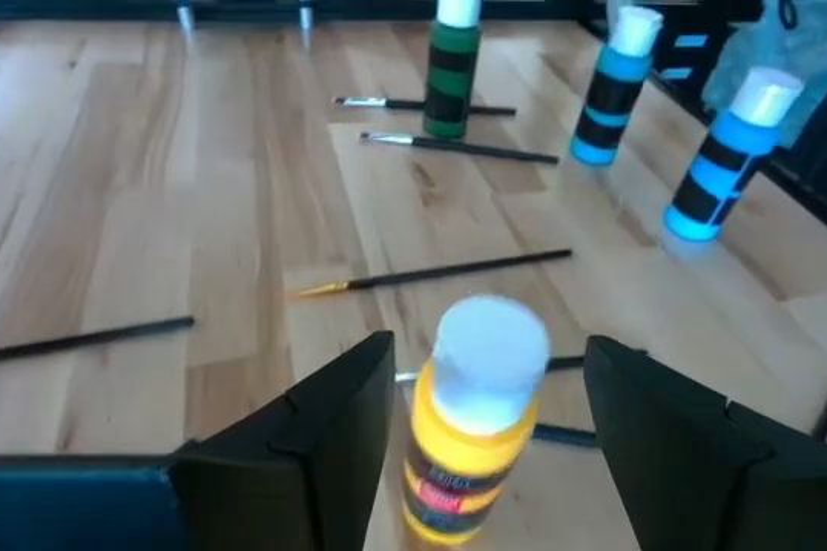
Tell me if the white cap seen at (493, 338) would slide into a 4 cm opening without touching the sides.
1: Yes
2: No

1

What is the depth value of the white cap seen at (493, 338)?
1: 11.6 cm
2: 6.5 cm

1

